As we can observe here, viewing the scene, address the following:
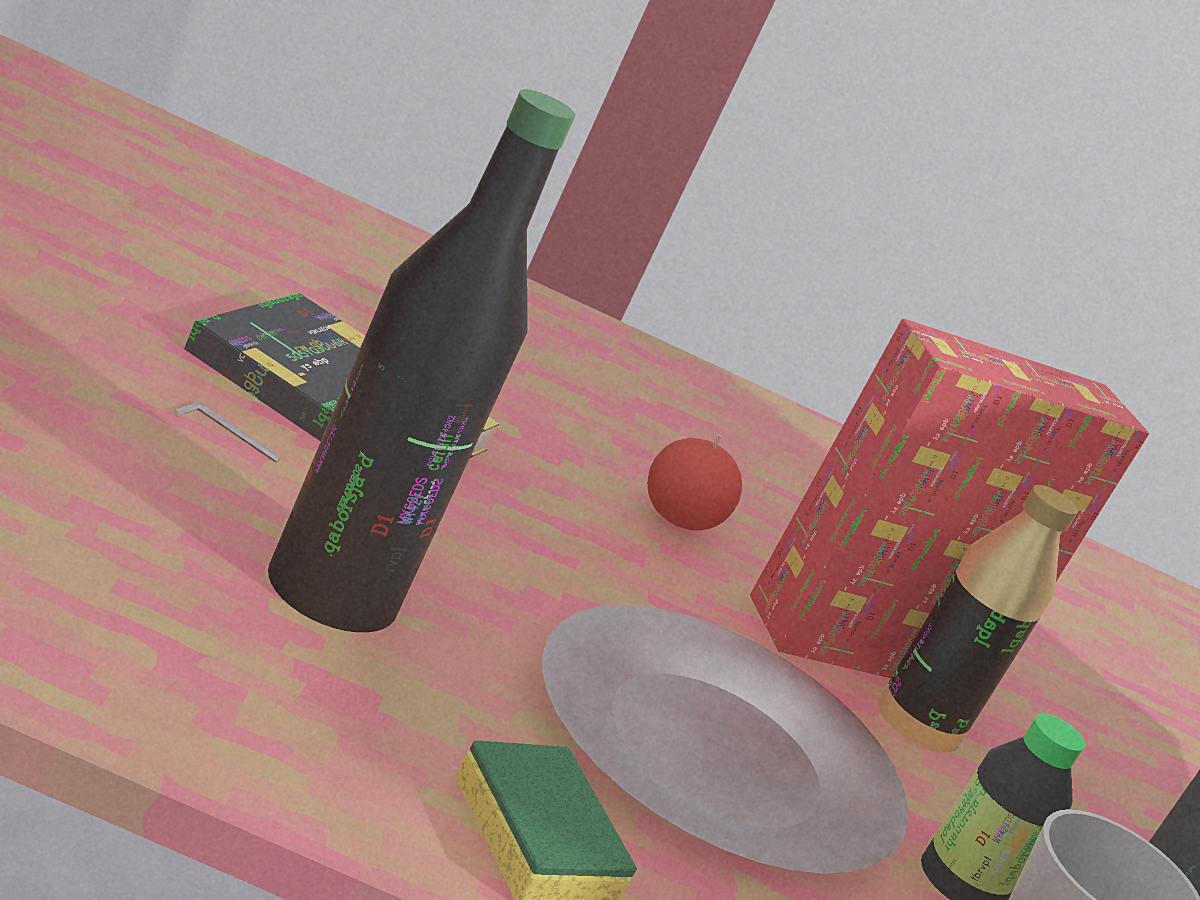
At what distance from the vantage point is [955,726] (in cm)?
119.3

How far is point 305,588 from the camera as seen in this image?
3.373 ft

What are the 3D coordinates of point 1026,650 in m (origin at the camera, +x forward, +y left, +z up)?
(1.388, -0.307, -0.144)

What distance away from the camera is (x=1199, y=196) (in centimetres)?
334.1

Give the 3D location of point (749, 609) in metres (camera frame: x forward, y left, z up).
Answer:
(1.260, -0.098, -0.104)

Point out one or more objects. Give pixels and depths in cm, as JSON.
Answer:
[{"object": "sponge", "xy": [544, 822], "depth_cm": 91.9}, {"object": "plate", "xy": [725, 739], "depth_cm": 109.9}]

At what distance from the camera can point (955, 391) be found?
3.775ft

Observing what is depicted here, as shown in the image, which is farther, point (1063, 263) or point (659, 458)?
point (1063, 263)

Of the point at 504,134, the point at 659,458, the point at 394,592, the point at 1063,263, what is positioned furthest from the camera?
the point at 1063,263

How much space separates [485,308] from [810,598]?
351 millimetres

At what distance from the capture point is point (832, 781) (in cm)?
110.4

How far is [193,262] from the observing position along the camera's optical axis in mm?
1356

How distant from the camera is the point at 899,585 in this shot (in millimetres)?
1220

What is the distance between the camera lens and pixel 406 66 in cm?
349.2

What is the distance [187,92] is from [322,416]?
253.2 centimetres

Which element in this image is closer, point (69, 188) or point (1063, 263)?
point (69, 188)

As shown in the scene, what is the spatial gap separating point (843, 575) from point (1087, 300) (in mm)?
2373

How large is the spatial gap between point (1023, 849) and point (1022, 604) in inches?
6.58
